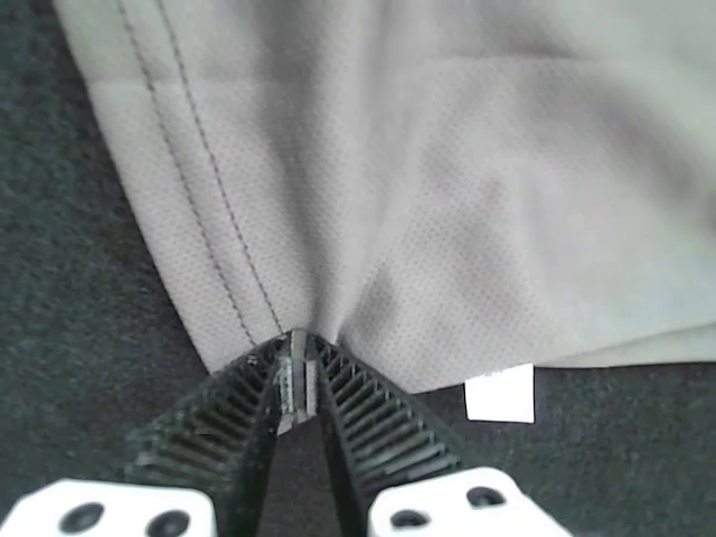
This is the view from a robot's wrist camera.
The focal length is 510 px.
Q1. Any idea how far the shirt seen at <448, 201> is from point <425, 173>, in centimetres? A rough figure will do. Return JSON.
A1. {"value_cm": 1}

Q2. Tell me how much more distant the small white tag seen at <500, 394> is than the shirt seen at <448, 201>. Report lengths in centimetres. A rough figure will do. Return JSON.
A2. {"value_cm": 3}

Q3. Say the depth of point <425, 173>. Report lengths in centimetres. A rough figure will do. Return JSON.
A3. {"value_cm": 16}

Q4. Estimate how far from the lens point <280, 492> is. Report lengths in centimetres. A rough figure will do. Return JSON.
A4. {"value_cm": 18}

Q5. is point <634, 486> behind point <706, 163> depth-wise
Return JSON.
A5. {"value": true}

